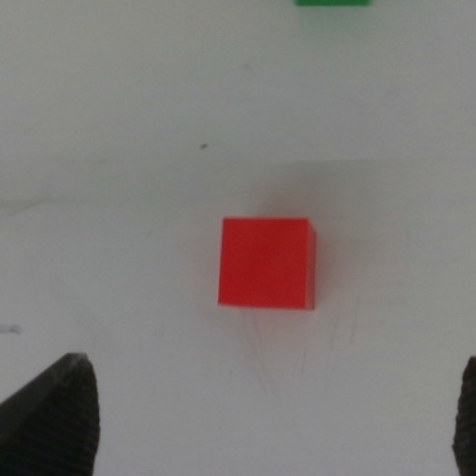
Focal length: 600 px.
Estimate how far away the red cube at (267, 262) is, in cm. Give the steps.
True span ≈ 5.2 cm
Edges: (222, 262), (314, 264)
Span in pixels = √((314 − 222)² + (264 − 262)²) = 92 px
Depth = focal length × true span ÷ span in pixels = 600 × 5.2 ÷ 92 = 33.9 cm
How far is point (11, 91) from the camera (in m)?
0.438
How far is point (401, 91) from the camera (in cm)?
38.4
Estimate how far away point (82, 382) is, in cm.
10.8
